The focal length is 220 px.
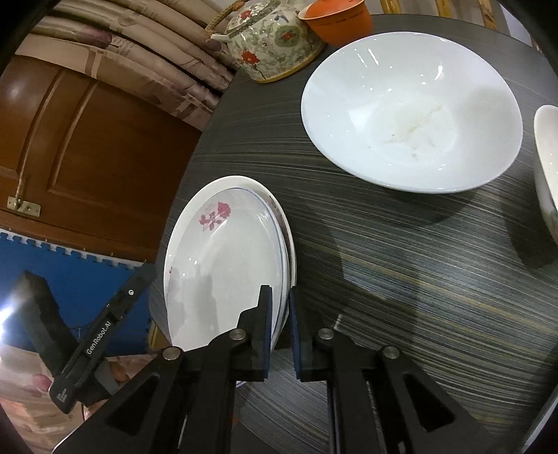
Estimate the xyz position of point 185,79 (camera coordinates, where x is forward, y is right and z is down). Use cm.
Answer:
(49.0, -28.6, -48.8)

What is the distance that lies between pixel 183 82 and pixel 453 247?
0.74m

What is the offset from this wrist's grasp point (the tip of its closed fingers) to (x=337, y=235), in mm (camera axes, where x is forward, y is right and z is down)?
(32, 44, -38)

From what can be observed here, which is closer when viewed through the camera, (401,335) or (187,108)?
(401,335)

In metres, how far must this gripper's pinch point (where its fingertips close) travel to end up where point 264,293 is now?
0.03

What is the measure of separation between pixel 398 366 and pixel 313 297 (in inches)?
4.32

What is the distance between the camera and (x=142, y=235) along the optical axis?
30.57 inches

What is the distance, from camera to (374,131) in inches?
5.48

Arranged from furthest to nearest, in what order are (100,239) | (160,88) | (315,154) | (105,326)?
(100,239), (160,88), (315,154), (105,326)

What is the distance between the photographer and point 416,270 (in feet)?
0.40

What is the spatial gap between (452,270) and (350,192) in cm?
9.8

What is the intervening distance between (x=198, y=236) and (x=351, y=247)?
0.14 metres

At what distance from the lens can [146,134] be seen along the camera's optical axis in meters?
0.63

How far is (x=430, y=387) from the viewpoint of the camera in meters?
0.04

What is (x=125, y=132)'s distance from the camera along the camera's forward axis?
565mm

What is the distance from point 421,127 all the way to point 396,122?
22 millimetres

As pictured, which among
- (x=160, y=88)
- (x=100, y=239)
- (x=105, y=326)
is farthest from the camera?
(x=100, y=239)

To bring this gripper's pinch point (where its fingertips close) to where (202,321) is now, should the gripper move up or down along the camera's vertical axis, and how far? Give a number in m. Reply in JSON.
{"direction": "down", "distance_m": 0.038}

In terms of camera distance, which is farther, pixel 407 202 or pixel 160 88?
pixel 160 88

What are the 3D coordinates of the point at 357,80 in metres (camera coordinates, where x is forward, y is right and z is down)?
(0.131, 0.064, -0.126)

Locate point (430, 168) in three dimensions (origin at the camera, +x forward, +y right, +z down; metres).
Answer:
(0.112, 0.102, -0.046)

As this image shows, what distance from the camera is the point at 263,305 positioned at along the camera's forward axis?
9.2 centimetres

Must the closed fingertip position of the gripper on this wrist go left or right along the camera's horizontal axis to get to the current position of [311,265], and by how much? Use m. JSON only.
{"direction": "right", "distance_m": 0.026}

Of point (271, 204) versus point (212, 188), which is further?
point (212, 188)

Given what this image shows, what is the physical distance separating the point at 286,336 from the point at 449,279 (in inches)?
5.29

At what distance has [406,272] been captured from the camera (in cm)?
12.6

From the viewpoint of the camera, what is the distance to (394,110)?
13.2 centimetres
